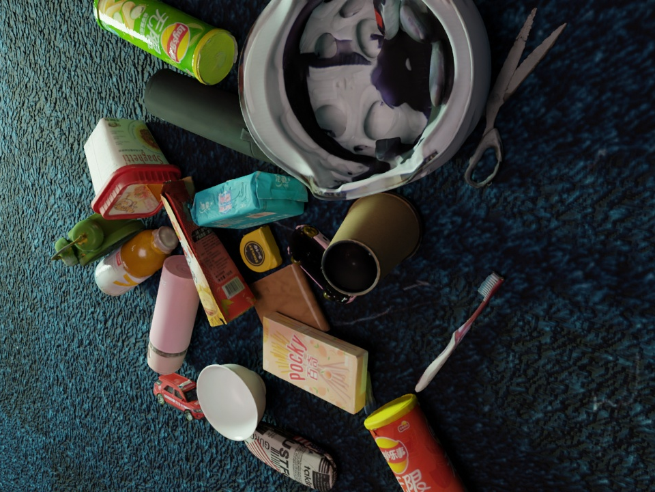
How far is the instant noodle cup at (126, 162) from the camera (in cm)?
93.1
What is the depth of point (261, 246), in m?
0.84
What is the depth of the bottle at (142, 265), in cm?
100.1
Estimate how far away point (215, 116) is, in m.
0.76
